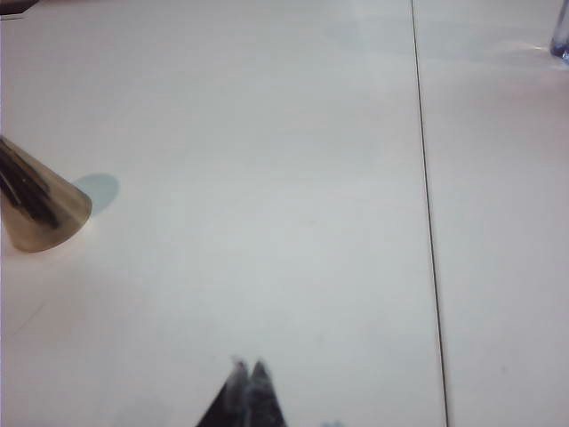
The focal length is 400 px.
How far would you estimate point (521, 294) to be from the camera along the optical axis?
0.182 m

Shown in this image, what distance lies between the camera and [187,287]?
8.29 inches

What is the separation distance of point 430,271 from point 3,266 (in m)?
0.242

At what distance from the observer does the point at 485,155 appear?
0.799 ft

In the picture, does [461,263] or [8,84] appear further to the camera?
[8,84]

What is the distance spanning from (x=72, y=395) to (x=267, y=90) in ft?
0.815

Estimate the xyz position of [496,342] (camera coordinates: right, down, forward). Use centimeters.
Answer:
(8.6, 5.4, 16.9)

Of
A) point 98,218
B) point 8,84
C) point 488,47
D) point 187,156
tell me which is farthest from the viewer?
point 8,84

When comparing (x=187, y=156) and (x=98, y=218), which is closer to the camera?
(x=98, y=218)

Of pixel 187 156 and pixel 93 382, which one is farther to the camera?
pixel 187 156

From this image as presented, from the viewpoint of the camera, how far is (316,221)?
0.747 feet

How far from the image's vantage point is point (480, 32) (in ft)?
1.122

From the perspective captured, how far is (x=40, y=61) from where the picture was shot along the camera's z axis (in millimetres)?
438

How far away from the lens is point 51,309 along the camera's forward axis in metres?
0.214

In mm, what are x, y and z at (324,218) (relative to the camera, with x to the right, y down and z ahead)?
(20, 3, 228)

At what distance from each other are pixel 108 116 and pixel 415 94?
0.810ft

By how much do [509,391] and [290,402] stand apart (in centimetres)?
8.5

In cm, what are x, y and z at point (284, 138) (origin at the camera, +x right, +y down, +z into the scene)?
(-0.3, -5.2, 28.4)

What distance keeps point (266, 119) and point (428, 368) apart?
0.671 ft

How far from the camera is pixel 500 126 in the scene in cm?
25.8

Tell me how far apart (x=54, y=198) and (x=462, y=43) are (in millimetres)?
324

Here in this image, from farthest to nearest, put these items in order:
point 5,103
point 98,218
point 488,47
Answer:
point 5,103
point 488,47
point 98,218

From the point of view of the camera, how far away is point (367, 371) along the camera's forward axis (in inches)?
6.65
